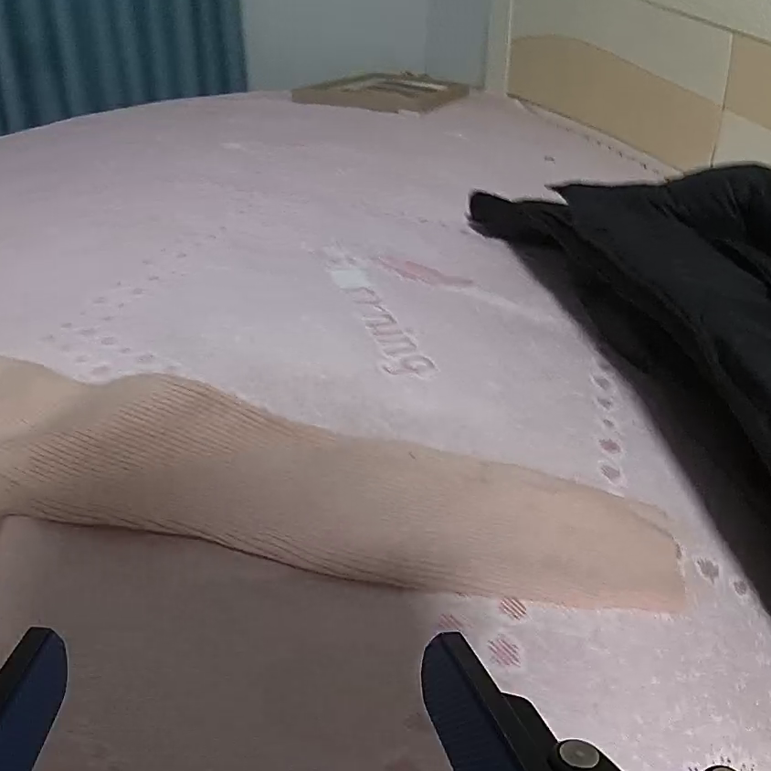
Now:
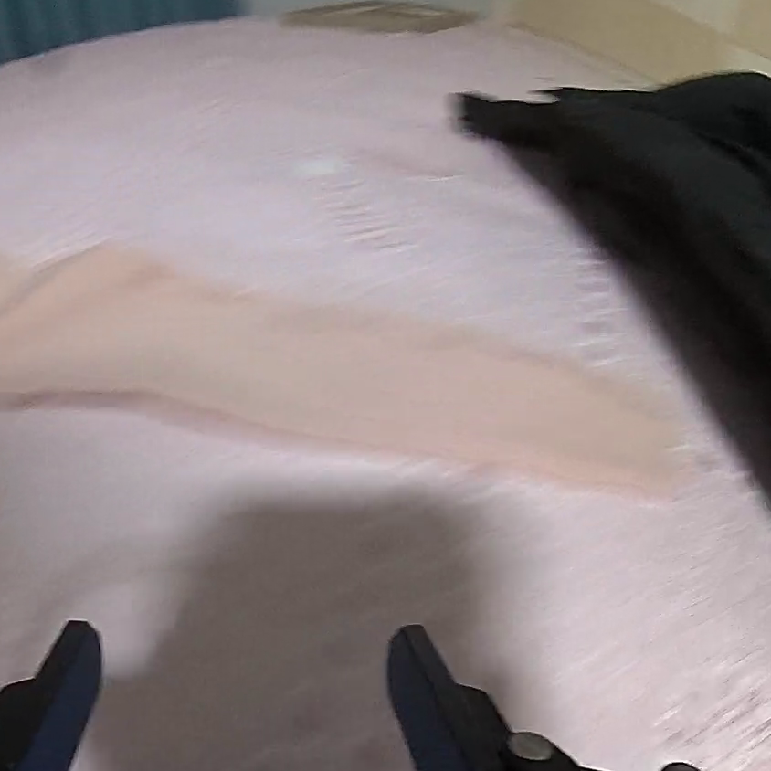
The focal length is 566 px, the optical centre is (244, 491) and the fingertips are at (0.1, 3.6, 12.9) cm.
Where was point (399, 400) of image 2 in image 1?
[435, 532]
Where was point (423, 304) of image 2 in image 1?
[453, 432]
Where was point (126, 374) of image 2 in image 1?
[179, 507]
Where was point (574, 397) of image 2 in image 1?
[593, 519]
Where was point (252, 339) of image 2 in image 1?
[297, 472]
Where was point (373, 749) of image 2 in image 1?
out of view
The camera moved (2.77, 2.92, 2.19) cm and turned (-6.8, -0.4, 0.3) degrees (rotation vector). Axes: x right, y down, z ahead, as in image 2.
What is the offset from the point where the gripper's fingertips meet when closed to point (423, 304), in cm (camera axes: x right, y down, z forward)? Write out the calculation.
In image 1: (453, 432)
Lens distortion: too large to triangulate
Depth ≈ 28.2 cm
Right of the camera ≈ 9.6 cm
Down from the camera ≈ -10.1 cm
Offset = (right, down, depth) - fingertips = (9.6, -10.1, 28.2) - (0.1, 3.6, 12.9) = (9.5, -13.7, 15.3) cm
Between the fingers? no
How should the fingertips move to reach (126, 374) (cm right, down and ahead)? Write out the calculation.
In image 1: (179, 507)
Lens distortion: small
Without the rotation = (179, 507) rotated by (6.8, 0.4, -0.3) degrees = (183, 440)
Parallax in y = 440 - 374 = 66 px
Pixels from centre = 440 - 491 = -51 px
Depth = (focal length × move down - pixels from centre × move ahead) / parallax = (566 × 2.92 - (-51) × 2.19) / 66 = (1652.72 - (-111.69)) / 66 = 1764.41 / 66 = 26.7 cm
Right of the camera ≈ -5.7 cm
Down from the camera ≈ -5.7 cm
Offset = (right, down, depth) - fingertips = (-5.7, -5.7, 26.7) - (0.1, 3.6, 12.9) = (-5.8, -9.3, 13.8) cm
Between the fingers? no
